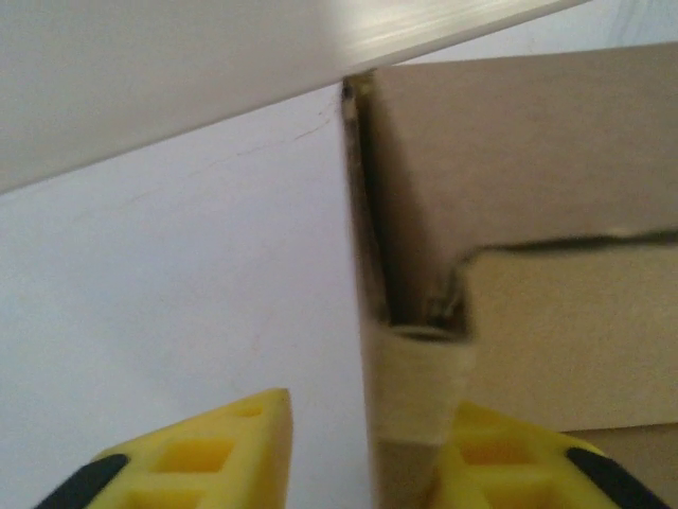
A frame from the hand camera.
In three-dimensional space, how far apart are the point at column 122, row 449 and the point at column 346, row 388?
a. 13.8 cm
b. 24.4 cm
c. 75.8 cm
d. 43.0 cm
a.
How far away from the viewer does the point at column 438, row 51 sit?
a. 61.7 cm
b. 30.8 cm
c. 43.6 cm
c.
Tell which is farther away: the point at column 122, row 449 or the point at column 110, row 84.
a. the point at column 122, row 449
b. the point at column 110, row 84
b.
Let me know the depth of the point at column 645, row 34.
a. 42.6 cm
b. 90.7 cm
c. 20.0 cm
a.
